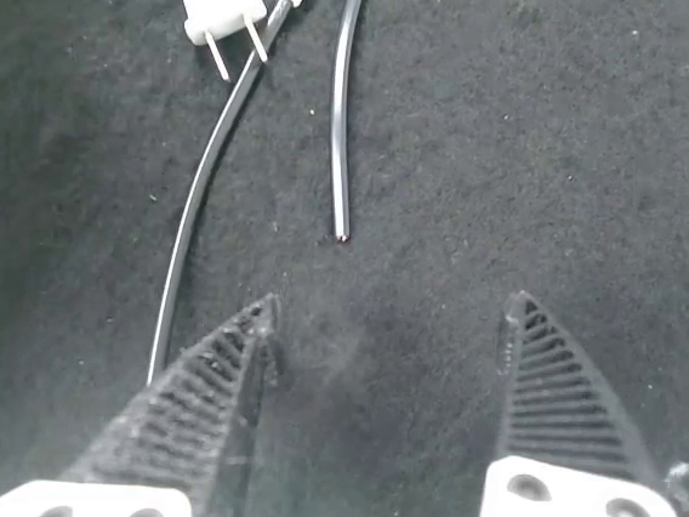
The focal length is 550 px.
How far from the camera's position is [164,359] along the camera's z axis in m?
0.15

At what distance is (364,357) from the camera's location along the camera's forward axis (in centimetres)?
16.1

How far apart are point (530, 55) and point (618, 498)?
14.7 centimetres

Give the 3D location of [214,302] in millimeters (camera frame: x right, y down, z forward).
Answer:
(-38, 13, 158)

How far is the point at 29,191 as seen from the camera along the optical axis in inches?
6.16

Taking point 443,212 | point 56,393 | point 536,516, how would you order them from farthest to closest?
point 443,212
point 56,393
point 536,516

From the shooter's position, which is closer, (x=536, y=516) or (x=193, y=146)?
(x=536, y=516)

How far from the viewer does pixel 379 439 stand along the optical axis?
0.16 m

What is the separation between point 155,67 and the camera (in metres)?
0.17

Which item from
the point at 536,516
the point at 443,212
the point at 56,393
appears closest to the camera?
the point at 536,516

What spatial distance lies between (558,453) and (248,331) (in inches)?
2.44

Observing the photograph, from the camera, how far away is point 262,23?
0.17 m

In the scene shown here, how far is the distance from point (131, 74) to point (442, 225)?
0.10 meters

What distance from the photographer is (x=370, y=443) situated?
0.16 meters

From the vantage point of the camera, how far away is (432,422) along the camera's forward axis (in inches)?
6.31

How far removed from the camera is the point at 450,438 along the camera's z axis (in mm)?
160

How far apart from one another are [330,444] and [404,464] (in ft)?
0.07

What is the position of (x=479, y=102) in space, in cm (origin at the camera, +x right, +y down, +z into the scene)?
(4.3, -5.0, 17.7)

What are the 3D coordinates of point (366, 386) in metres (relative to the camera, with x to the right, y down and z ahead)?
(0.006, 0.037, 0.160)

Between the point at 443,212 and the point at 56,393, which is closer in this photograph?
the point at 56,393

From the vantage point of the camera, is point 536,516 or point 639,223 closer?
point 536,516

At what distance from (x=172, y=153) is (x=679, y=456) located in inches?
6.89
